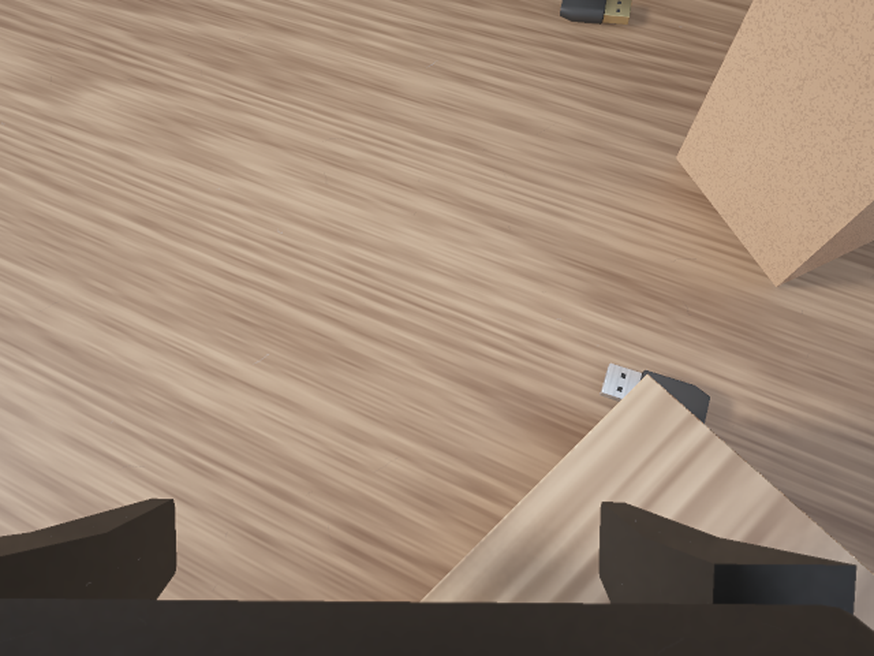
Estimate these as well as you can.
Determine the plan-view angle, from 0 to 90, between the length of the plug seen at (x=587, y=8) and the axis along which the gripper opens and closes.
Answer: 12°
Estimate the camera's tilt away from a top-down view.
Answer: 21°
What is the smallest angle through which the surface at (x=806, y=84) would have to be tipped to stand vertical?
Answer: 0°
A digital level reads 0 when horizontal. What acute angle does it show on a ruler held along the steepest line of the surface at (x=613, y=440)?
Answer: 0°
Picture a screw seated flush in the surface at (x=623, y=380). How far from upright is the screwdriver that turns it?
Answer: 0°
